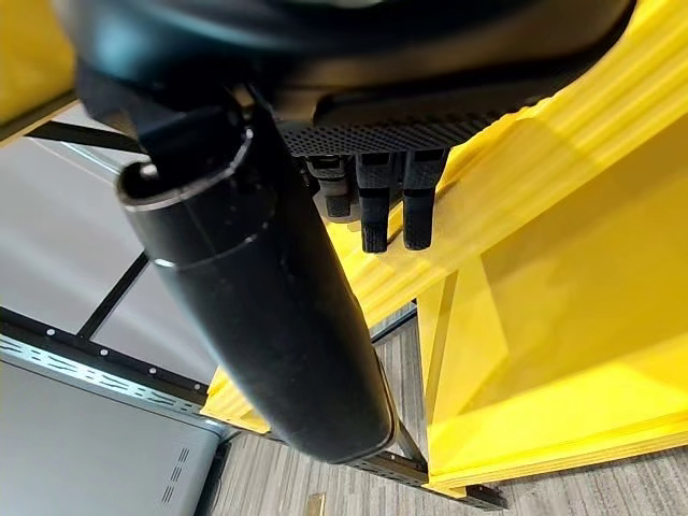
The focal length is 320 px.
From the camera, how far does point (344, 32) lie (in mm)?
44

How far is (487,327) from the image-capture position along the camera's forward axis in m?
0.606

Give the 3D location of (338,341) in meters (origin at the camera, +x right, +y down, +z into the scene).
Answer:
(-0.001, 0.015, 0.068)

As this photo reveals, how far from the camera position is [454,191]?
0.162 meters

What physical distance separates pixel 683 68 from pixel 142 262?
23.35 inches

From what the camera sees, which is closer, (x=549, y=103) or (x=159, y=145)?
(x=159, y=145)

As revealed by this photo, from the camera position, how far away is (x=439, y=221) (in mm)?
178

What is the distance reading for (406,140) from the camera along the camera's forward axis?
0.077m

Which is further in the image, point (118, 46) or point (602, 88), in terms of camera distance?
point (602, 88)

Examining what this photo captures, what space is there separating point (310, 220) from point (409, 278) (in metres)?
0.152

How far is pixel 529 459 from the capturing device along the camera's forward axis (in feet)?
1.397

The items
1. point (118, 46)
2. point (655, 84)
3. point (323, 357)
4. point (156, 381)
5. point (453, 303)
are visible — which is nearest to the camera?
point (118, 46)

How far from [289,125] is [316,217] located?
0.019 metres

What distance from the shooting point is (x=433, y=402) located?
2.008 feet

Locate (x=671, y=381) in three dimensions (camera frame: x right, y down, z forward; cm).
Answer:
(35.1, 12.2, 34.4)

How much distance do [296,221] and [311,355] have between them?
0.090ft

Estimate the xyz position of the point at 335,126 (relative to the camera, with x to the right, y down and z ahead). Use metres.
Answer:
(-0.002, -0.029, 0.067)

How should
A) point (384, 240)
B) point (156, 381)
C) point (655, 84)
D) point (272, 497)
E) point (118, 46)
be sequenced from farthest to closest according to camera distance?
point (272, 497), point (156, 381), point (384, 240), point (655, 84), point (118, 46)

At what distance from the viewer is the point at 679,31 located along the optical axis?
0.340ft

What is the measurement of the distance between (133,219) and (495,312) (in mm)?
649

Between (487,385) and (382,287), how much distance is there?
1.414ft

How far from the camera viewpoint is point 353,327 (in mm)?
71

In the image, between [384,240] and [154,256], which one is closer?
[154,256]
